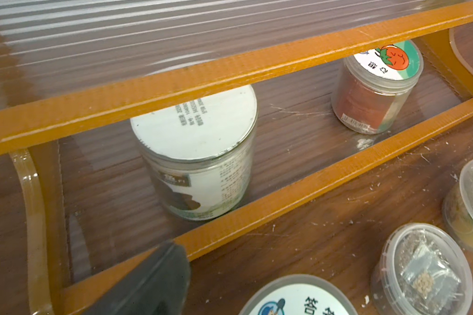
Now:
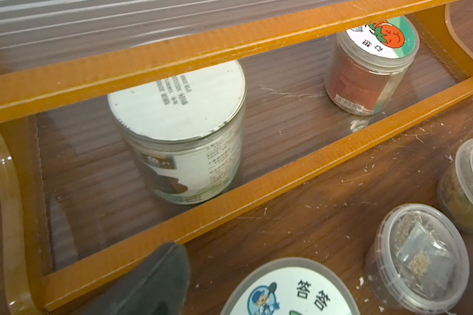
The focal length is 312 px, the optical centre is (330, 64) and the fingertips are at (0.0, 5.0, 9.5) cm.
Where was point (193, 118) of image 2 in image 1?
[208, 138]
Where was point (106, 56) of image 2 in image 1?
[132, 82]
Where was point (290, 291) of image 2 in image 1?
[298, 307]
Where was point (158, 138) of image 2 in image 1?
[175, 157]
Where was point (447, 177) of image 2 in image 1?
[452, 197]
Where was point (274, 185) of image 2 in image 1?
[282, 202]
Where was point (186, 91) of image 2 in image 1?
[201, 113]
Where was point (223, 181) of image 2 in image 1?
[233, 198]
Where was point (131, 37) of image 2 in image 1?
[154, 63]
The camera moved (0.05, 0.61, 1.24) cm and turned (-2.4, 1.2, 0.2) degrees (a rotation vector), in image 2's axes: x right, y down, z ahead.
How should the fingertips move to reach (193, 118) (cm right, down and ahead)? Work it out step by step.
In image 1: (208, 138)
Lens distortion: small
Without the rotation = (208, 138) rotated by (2.4, -1.2, -0.2) degrees = (202, 125)
Shift in x = 202 − 193 = 9 px, too small to triangulate
Estimated depth ≈ 19.5 cm
Right of the camera ≈ -8.6 cm
Down from the camera ≈ 3.2 cm
From the fingertips = (right, down, depth) − fingertips = (-8.6, 3.2, 19.5) − (0.0, 5.0, 9.5) = (-8.6, -1.8, 10.0) cm
Between the fingers? no
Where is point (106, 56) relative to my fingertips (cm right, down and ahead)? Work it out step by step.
In image 1: (132, 82)
Lens distortion: small
Without the rotation = (132, 82) rotated by (2.4, -1.2, -0.2) degrees = (123, 70)
Shift in x = 123 − 106 = 17 px
Pixels from centre = 123 − 330 = -207 px
Depth = (focal length × move right − pixels from centre × move ahead) / shift = (312 × 0.05 − (-207) × 1.24) / 17 = (15.6 − (-256.68)) / 17 = 272.28 / 17 = 16.0 cm
Right of the camera = (x − centre x) × depth / focal length = (106 − 330) × 16.0 / 312 = -11.5 cm
Down from the camera = (y − centre y) × depth / focal length = (56 − 64) × 16.0 / 312 = -0.4 cm
From the fingertips = (right, down, depth) − fingertips = (-11.5, -0.4, 16.0) − (0.0, 5.0, 9.5) = (-11.5, -5.4, 6.5) cm
Between the fingers? no
